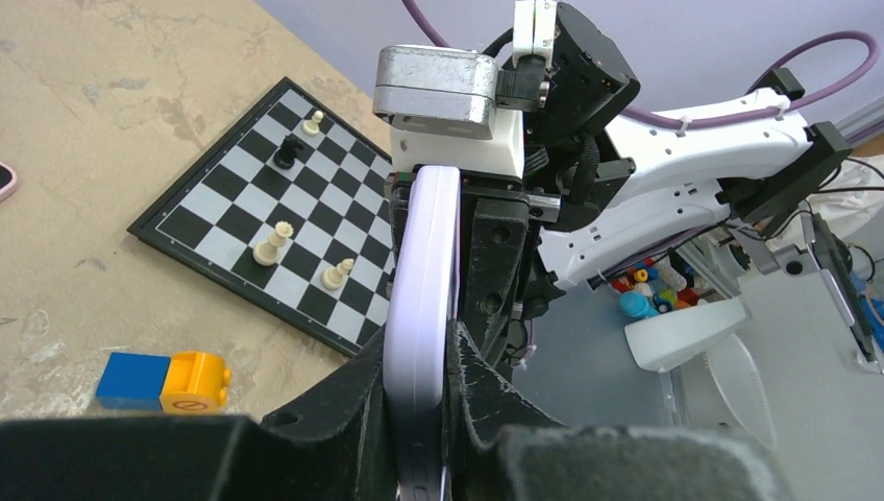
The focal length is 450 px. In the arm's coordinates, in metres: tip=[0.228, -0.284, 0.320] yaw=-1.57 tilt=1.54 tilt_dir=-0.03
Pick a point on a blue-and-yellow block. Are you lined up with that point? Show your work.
Blue-and-yellow block: at (176, 383)
Where the gripper would land, going straight down: (197, 492)
Gap right in the picture ≈ -0.045 m
Gap up in the picture ≈ 0.057 m
Picture right, in the arm's axes = (cos(yaw), sin(yaw)) = (cos(-1.57), sin(-1.57)) = (0.001, -1.000)
Picture up, in the arm's axes = (-sin(yaw), cos(yaw)) = (1.000, 0.001)
Move = gap right * picture right + gap up * picture up = -0.045 * (0.001, -1.000) + 0.057 * (1.000, 0.001) = (0.057, 0.045) m
New position = tip + move = (0.228, -0.284) + (0.057, 0.045) = (0.285, -0.239) m
Length of the move = sqrt(0.057^2 + 0.045^2) = 0.073 m
Lined up (within 0.02 m)? 0.073 >= 0.02, so no
